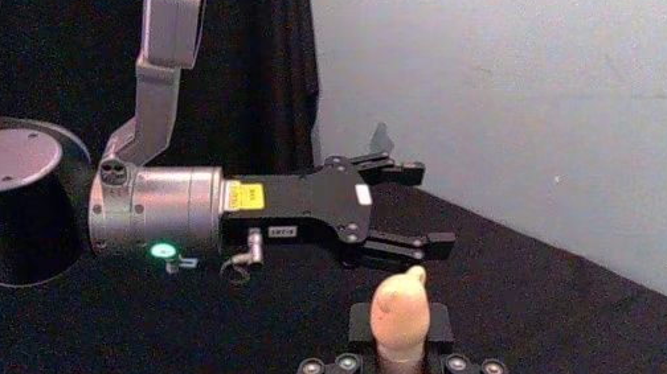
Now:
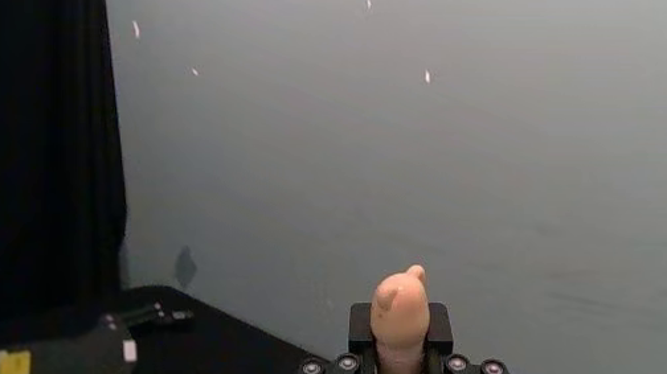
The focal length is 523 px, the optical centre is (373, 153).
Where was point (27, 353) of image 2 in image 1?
[259, 185]
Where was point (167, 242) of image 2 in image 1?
[361, 119]
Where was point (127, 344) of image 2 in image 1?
[360, 188]
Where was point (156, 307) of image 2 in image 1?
[383, 155]
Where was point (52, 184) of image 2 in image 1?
[251, 60]
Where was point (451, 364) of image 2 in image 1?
on the gripper
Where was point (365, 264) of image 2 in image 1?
[614, 132]
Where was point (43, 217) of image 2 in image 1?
[244, 93]
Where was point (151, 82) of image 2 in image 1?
out of view
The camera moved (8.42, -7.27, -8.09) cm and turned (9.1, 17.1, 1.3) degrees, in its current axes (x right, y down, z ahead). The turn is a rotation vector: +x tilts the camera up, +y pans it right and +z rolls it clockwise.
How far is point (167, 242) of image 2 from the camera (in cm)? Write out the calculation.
Match in image 1: (361, 119)
Lens distortion: small
Without the rotation = (361, 119) rotated by (-9.1, -17.1, -1.3) degrees = (198, 205)
Parallax in y = 205 − 242 = -37 px
Pixels from centre = 205 − 153 = 52 px
Depth = (focal length × move down − pixels from centre × move ahead) ÷ parallax = (523 × (-7.27) − 52 × (-8.09)) ÷ (-37) = (-3802.21 − (-420.68)) ÷ (-37) = -3381.53 ÷ (-37) = 91.4 cm
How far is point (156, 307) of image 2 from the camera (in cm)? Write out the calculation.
Match in image 1: (383, 155)
Lens distortion: small
Without the rotation = (383, 155) rotated by (-9.1, -17.1, -1.3) degrees = (223, 243)
Parallax in x = 223 − 156 = 67 px
Pixels from centre = 223 − 373 = -150 px
Depth = (focal length × move right − pixels from centre × move ahead) ÷ parallax = (523 × 8.42 − (-150) × (-8.09)) ÷ 67 = (4403.66 − 1213.5) ÷ 67 = 3190.16 ÷ 67 = 47.6 cm
